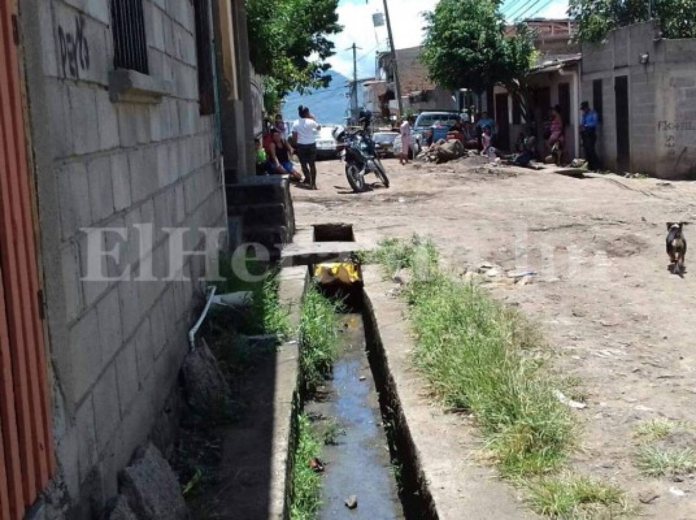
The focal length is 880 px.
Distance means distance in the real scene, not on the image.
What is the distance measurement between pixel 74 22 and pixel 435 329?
11.1ft

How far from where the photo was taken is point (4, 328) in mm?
2250

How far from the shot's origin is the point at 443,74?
82.0 feet

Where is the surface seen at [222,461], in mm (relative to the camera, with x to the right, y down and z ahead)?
(-594, 951, 4141)

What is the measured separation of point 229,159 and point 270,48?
340 inches

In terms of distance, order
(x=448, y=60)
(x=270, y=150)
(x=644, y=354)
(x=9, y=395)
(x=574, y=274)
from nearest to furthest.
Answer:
(x=9, y=395), (x=644, y=354), (x=574, y=274), (x=270, y=150), (x=448, y=60)

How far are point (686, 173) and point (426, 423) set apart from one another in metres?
14.5

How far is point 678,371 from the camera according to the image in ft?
17.5

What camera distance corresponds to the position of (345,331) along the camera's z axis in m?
8.07

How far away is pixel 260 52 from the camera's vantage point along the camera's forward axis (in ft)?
57.4

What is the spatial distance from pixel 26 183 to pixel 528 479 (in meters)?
2.33

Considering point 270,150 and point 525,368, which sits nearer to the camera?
point 525,368

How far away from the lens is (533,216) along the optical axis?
40.4 feet

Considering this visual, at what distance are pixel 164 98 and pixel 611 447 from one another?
308 cm

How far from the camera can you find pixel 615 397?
4.83 m

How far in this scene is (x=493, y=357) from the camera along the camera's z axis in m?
4.91

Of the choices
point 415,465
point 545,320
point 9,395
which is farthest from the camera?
point 545,320

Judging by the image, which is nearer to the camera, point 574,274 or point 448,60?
point 574,274

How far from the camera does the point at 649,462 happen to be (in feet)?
12.5

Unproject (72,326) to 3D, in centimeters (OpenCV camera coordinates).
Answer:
(-90, 22, 286)

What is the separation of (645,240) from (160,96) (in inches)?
281

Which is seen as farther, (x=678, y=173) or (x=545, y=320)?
(x=678, y=173)

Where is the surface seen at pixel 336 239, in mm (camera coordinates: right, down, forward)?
(-140, -247, 10797)
